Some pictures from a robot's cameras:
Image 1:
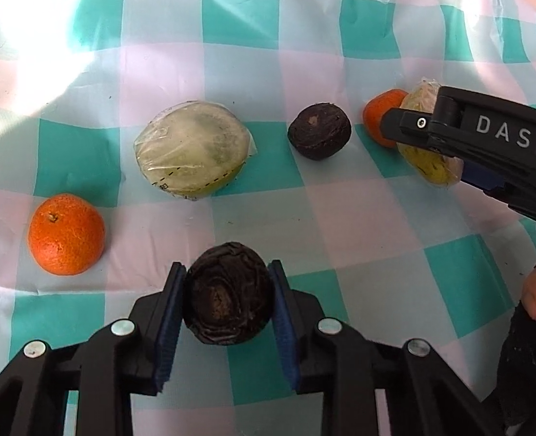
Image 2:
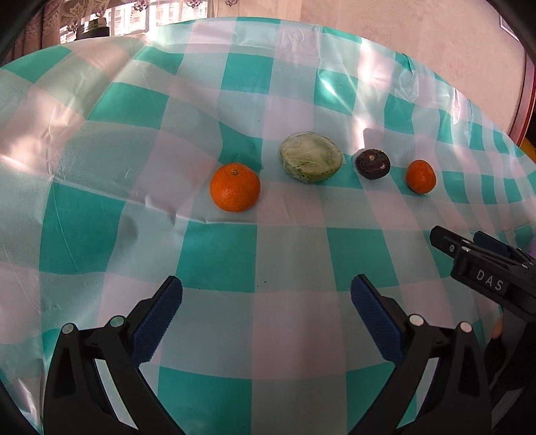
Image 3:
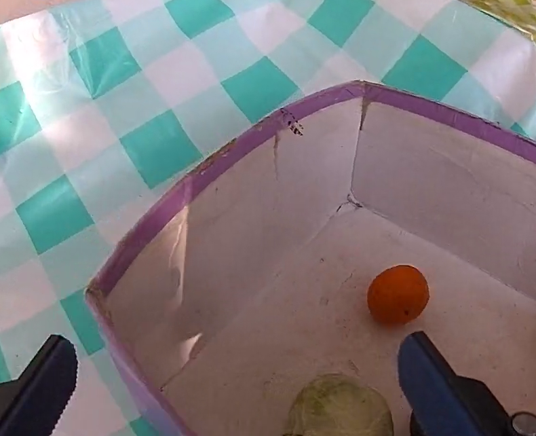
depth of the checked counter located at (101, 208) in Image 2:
9.7 centimetres
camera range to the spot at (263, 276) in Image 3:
28.9 centimetres
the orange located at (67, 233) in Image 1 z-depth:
11.4 centimetres
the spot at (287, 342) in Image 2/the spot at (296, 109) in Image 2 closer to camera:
the spot at (287, 342) in Image 2
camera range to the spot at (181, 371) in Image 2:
8.9 centimetres
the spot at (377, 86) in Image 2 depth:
21.1 centimetres
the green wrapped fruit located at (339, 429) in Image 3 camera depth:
17.5 centimetres
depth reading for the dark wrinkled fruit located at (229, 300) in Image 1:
10.4 centimetres
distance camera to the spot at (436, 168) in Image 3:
29.1 centimetres
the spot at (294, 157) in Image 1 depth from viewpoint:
19.4 centimetres
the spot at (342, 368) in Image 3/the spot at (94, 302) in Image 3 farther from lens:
the spot at (342, 368) in Image 3
